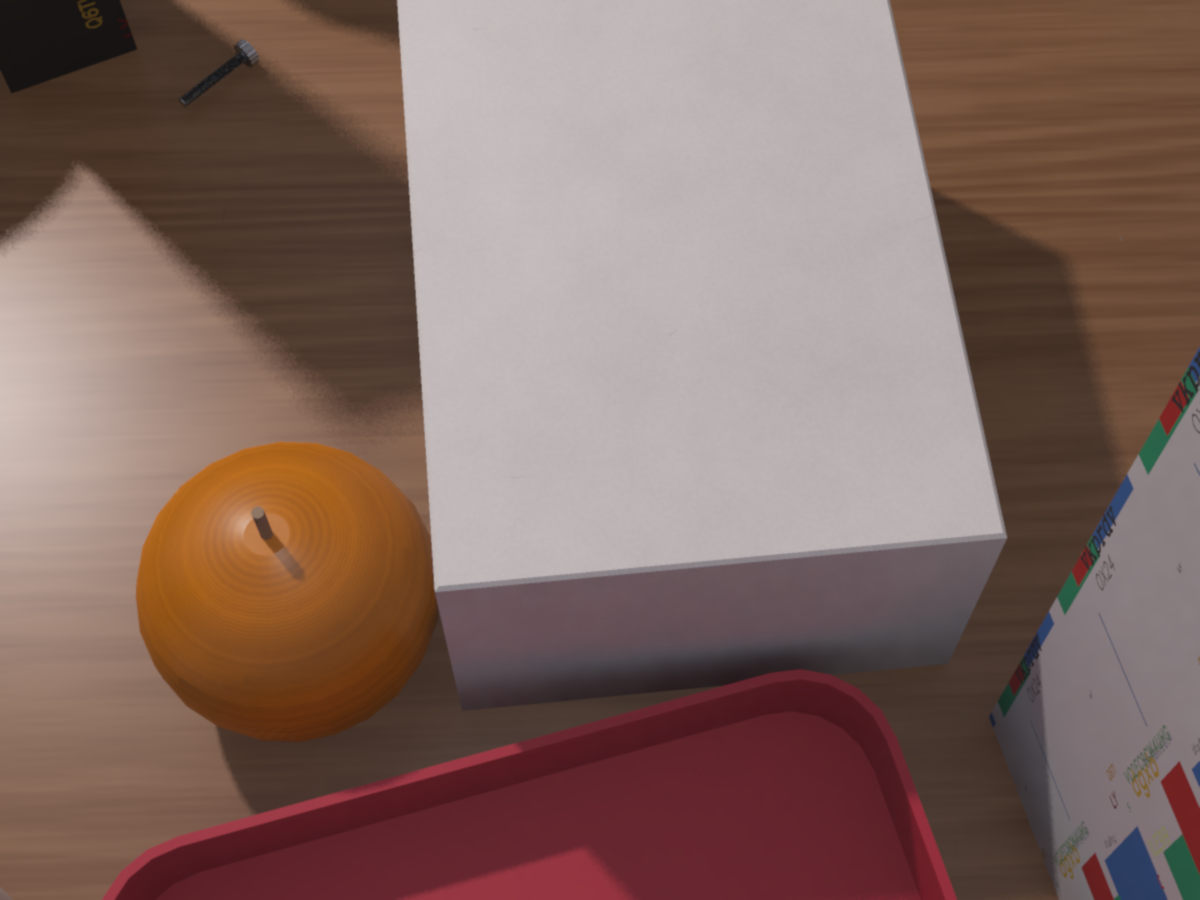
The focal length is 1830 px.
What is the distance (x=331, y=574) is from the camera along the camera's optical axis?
1.171ft

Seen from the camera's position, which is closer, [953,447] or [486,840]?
[953,447]

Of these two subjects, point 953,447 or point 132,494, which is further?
point 132,494

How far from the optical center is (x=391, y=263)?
0.454 m

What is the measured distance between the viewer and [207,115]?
47.5 centimetres

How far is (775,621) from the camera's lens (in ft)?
1.217

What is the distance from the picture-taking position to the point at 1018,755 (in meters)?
0.385

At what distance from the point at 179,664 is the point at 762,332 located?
133 mm

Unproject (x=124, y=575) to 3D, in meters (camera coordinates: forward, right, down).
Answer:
(0.417, -0.108, 0.029)

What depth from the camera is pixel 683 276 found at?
0.370 metres

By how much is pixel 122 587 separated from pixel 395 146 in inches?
5.28

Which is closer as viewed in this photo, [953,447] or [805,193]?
[953,447]

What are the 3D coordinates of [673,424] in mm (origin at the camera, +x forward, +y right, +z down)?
(354, 14, -5)

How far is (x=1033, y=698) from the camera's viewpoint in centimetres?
36.6

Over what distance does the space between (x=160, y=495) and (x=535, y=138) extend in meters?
0.124

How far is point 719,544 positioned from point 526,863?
0.290 ft

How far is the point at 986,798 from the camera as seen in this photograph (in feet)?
1.286

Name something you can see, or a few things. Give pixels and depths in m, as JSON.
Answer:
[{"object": "bolt", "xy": [225, 69], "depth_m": 0.476}]
